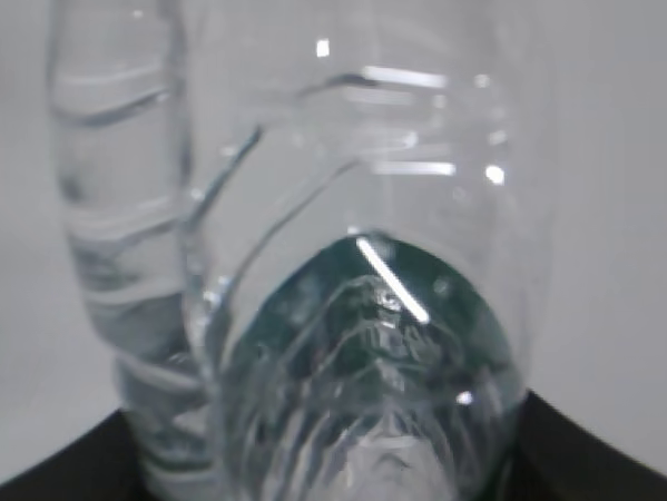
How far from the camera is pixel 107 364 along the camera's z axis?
0.999 ft

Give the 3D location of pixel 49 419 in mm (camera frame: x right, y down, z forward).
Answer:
(-138, 82, 270)

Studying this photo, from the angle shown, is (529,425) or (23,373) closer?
(529,425)

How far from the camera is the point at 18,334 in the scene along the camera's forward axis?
0.248m

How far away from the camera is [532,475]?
6.9cm

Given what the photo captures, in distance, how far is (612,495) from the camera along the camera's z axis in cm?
6.3

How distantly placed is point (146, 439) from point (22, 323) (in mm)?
204

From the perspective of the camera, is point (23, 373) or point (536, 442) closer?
point (536, 442)

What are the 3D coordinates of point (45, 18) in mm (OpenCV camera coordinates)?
(-130, -105, 246)

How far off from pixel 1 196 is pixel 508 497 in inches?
9.21

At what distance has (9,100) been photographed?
23.2 cm

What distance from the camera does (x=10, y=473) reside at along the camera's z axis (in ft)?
0.822

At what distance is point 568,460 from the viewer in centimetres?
7.2

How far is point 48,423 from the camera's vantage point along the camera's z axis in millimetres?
269

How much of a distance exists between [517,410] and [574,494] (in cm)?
2.4

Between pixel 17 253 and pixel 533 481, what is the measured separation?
241 mm

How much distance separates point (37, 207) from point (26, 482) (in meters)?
0.213

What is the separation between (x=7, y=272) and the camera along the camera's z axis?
240mm

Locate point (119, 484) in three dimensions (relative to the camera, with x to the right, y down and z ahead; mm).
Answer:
(-26, 28, 67)

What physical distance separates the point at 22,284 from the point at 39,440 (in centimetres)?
7.7
